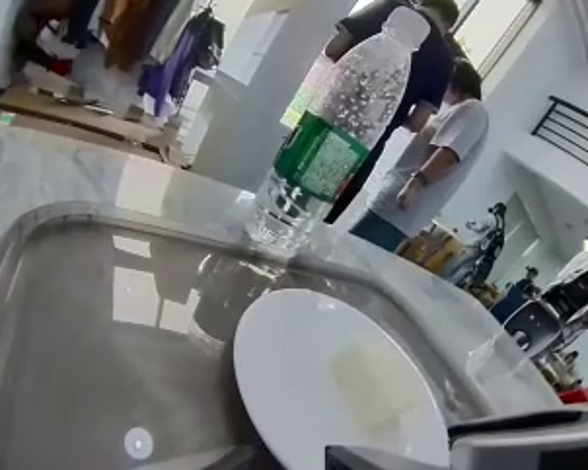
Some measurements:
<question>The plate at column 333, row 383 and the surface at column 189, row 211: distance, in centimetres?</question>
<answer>18.2 cm</answer>
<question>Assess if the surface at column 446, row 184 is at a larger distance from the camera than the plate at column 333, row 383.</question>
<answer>yes</answer>
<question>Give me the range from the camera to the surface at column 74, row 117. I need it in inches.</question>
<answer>63.3 in</answer>
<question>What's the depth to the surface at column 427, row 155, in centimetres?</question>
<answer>130.4 cm</answer>
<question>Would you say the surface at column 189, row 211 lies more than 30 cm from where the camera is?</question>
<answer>no</answer>
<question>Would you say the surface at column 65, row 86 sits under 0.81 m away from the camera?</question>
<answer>no</answer>
